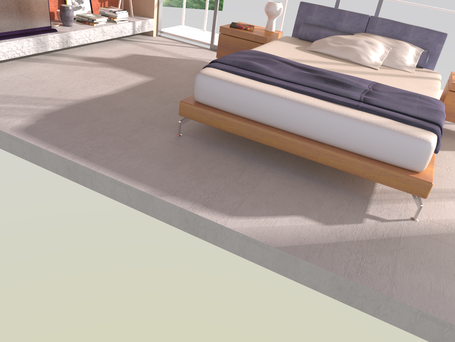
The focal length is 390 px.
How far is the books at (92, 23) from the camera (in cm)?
529.0
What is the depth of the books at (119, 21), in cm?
561.4
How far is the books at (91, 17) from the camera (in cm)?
526.8
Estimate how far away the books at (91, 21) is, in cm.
529.2
